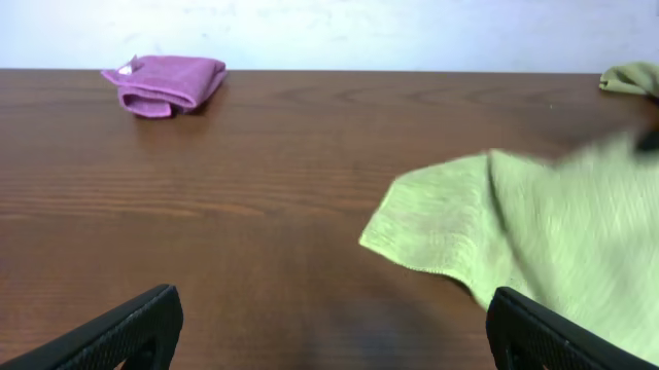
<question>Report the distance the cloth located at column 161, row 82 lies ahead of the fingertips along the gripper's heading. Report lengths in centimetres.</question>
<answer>37.9 centimetres</answer>
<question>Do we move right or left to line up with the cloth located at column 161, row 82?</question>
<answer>left</answer>
